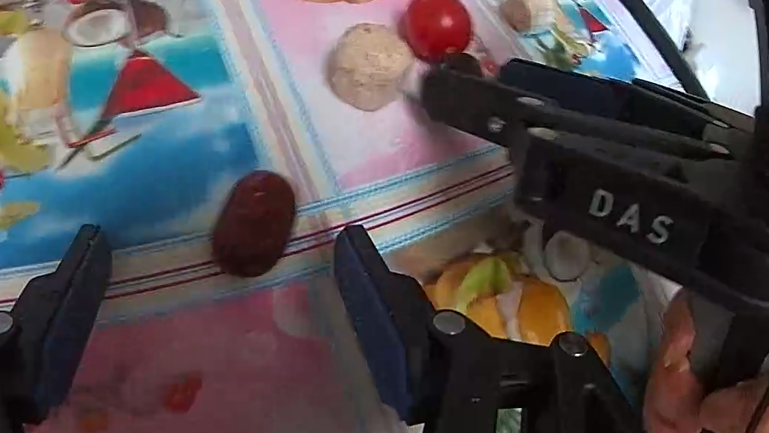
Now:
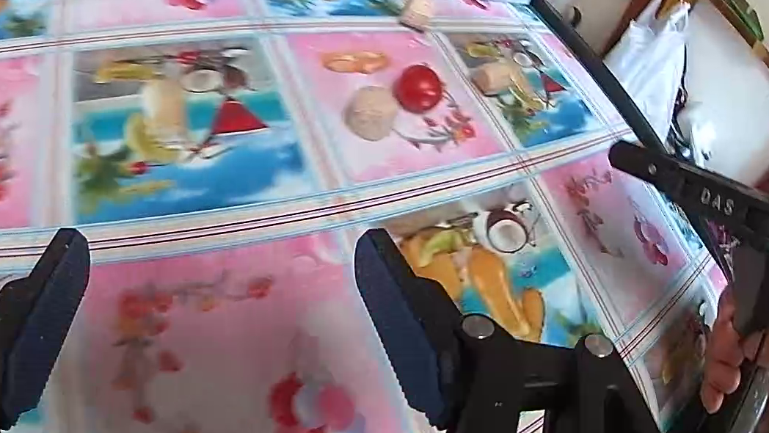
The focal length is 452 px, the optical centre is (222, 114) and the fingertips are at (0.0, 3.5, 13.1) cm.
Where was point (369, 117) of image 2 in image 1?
[364, 73]
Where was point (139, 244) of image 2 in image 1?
out of view
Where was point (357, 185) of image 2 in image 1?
[348, 192]
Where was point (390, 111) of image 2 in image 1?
[396, 62]
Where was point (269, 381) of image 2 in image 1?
out of view
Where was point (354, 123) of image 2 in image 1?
[341, 83]
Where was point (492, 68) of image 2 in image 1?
out of view
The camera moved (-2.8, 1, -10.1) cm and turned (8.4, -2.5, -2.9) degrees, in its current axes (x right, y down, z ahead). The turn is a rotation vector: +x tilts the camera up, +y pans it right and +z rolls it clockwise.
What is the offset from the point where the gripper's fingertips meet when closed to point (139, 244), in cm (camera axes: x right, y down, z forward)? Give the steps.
In image 1: out of view, so can't triangulate
Estimated depth ≈ 20.2 cm
Right of the camera ≈ -3.9 cm
Down from the camera ≈ 6.1 cm
Offset = (right, down, depth) - fingertips = (-3.9, 6.1, 20.2) - (0.0, 3.5, 13.1) = (-3.9, 2.6, 7.1) cm
Would the fingertips close on that exact spot? no
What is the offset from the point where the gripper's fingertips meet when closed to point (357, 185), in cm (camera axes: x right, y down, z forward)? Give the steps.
In image 1: (348, 192)
Lens distortion: small
Corrected for the turn = (348, 192) rotated by (-8.4, 2.5, 2.9) degrees = (369, 271)
Disparity in y = 271 - 185 = 86 px
Pixels from centre = 271 - 114 = 157 px
Depth = (focal length × move down - pixels from centre × move ahead) / disparity = (452 × 1 - 157 × (-10.1)) / 86 = (452 - (-1585.7)) / 86 = 2037.7 / 86 = 23.7 cm
Right of the camera ≈ 7.4 cm
Down from the camera ≈ 3.9 cm
Offset = (right, down, depth) - fingertips = (7.4, 3.9, 23.7) - (0.0, 3.5, 13.1) = (7.4, 0.4, 10.6) cm
Would the fingertips close on that exact spot? no
